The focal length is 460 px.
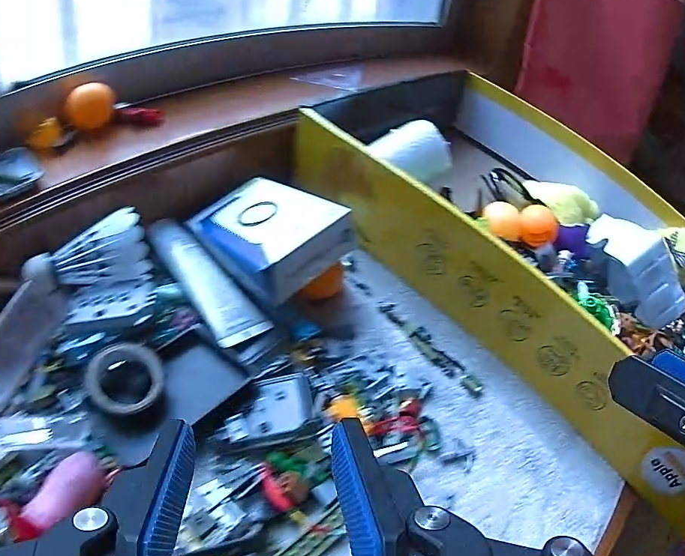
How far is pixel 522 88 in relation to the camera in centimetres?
55.2

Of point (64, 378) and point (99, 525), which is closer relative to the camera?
point (99, 525)

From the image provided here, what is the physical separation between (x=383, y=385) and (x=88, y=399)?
0.186 meters

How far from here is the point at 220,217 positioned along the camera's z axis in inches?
13.39

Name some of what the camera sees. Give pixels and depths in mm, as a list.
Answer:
- yellow-rimmed cardboard container (491, 275): 314 mm
- tape roll (124, 384): 248 mm
- shuttlecock (97, 260): 272 mm
- white box (280, 237): 301 mm

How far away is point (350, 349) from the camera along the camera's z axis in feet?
1.054

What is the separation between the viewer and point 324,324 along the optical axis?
0.329 metres

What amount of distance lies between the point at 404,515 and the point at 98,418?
0.215m

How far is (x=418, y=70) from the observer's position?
0.568 meters

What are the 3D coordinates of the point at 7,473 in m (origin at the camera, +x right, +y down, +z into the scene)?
(-0.189, 0.112, 0.196)

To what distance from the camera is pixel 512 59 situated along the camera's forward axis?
0.647 metres

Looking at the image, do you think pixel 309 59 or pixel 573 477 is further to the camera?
pixel 309 59

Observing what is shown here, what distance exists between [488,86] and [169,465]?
597 mm

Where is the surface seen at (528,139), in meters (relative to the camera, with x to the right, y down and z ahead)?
(0.246, -0.180, 0.551)

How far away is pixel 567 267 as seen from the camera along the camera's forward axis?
33.2 cm

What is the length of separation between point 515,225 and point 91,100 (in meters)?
0.373

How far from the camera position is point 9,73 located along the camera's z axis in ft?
0.923

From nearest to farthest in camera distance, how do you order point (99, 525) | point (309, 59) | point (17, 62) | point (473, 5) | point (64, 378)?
point (99, 525), point (64, 378), point (17, 62), point (309, 59), point (473, 5)
